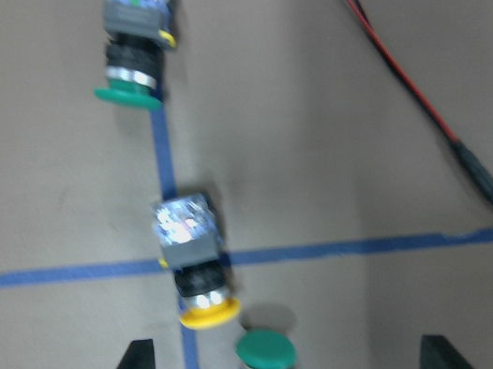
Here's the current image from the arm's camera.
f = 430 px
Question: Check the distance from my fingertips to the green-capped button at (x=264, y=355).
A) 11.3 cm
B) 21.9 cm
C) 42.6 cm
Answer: A)

